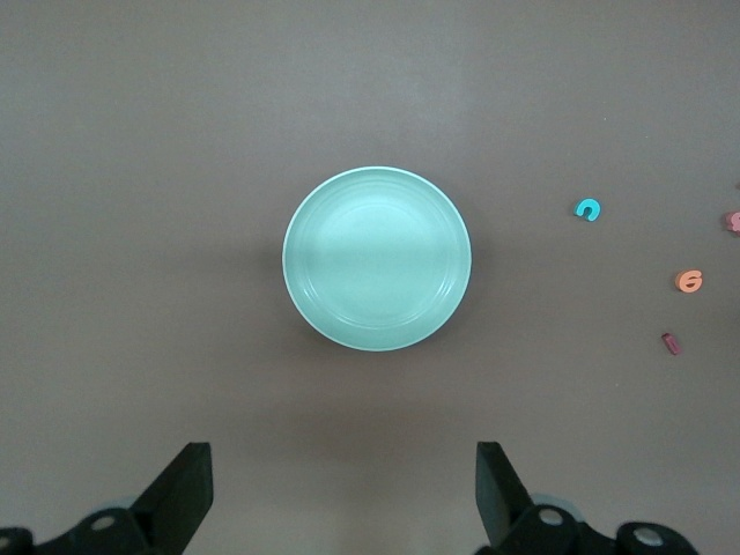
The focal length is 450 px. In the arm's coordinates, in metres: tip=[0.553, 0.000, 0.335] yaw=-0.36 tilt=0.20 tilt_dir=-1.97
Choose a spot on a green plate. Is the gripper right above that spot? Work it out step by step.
Green plate: pixel (376, 248)
Spot straight below the gripper: (365, 252)
Offset right in the picture ≈ 0.012 m
Offset up in the picture ≈ 0.006 m
Picture right, in the arm's axes = (cos(yaw), sin(yaw)) = (cos(-0.36), sin(-0.36)) = (0.936, -0.352)
Picture up, in the arm's axes = (-sin(yaw), cos(yaw)) = (0.352, 0.936)
Move = offset right · picture right + offset up · picture up = 0.012 · (0.936, -0.352) + 0.006 · (0.352, 0.936) = (0.013, 0.001) m
Target = tip + move = (0.553, 0.000) + (0.013, 0.001) = (0.566, 0.001) m
Distance to move = √(0.013² + 0.001²) = 0.013 m
Lined up (within 0.02 m)? 0.013 < 0.02, so yes
